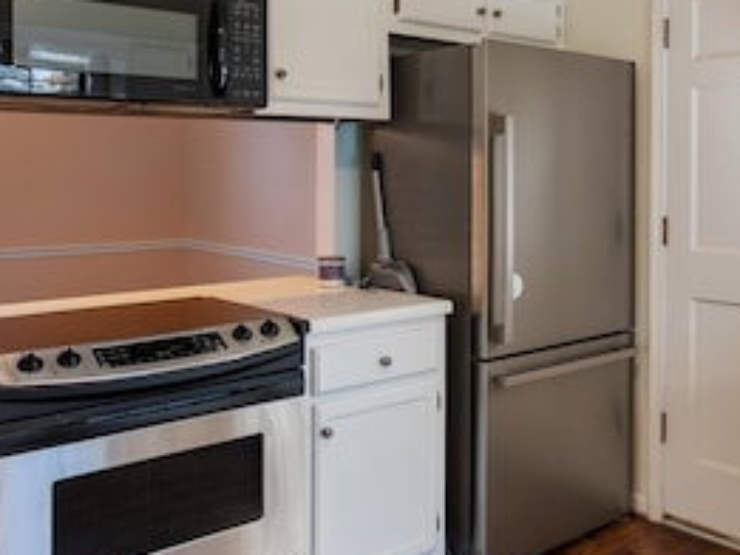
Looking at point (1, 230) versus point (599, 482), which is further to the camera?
point (1, 230)

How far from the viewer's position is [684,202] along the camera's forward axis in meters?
3.10

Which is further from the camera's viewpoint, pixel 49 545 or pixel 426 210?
pixel 426 210

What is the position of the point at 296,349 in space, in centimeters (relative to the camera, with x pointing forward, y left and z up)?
(252, 19, -19)

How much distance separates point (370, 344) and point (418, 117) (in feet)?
2.71

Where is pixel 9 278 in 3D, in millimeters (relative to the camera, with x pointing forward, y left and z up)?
(5201, 1993, 25)

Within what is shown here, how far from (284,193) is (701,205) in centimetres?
172

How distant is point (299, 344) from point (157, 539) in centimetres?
60

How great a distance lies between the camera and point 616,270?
3.21 m

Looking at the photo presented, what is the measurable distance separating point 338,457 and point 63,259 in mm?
3157

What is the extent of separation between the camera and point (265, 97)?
2632 millimetres

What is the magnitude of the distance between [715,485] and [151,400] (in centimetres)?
205

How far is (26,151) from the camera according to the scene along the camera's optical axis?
514cm

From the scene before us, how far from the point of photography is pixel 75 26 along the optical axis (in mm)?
2275

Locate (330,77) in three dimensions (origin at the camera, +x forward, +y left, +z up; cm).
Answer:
(283, 12, 67)

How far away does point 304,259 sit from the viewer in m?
3.54

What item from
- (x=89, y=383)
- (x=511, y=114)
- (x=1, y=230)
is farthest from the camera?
(x=1, y=230)

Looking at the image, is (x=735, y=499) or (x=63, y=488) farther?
(x=735, y=499)

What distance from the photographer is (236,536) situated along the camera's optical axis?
2445mm

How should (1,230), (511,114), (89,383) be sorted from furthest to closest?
(1,230) > (511,114) > (89,383)

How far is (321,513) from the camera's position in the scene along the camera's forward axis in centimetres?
265

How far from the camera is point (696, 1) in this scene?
2973 mm

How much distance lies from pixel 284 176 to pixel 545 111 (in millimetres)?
1234
